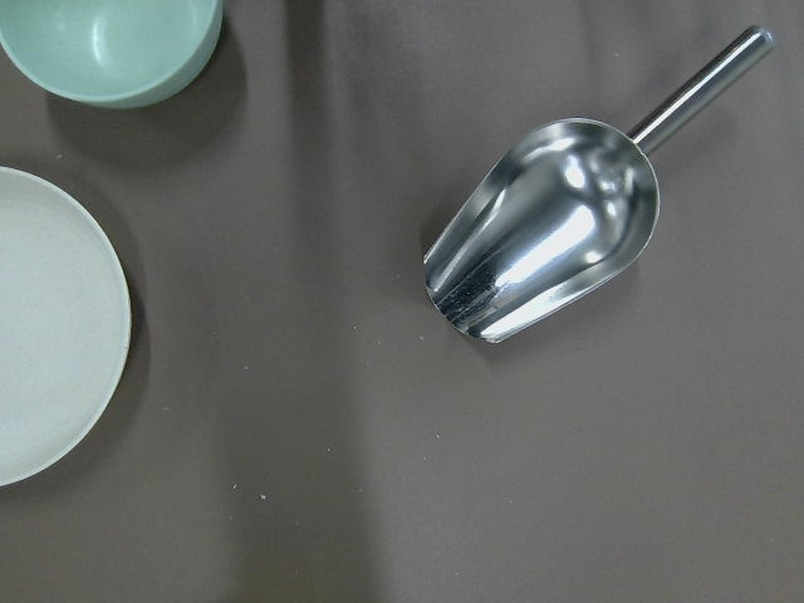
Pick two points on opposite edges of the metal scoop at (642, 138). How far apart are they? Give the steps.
Real size ≈ 24.3 cm
Edge pixels: (449, 321), (760, 27)
Size in pixels = √((760 − 449)² + (321 − 27)²) = 428 px
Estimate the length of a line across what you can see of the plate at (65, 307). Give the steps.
Real size ≈ 16.0 cm
Edge pixels: (65, 194), (65, 454)
Size in pixels = 454 − 194 = 260 px
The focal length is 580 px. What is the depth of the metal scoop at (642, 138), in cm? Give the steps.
Depth = focal length × real size / size in pixels = 580 × 24.3 / 428 = 32.9 cm
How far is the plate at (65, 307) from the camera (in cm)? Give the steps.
Depth = focal length × real size / size in pixels = 580 × 16.0 / 260 = 35.7 cm
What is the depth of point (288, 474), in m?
0.37
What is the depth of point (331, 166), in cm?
38.3
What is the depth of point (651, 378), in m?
0.37
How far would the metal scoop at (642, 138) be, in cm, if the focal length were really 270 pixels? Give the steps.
Depth = focal length × real size / size in pixels = 270 × 24.3 / 428 = 15.3 cm
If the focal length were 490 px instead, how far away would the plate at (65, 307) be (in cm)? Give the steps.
Depth = focal length × real size / size in pixels = 490 × 16.0 / 260 = 30.2 cm
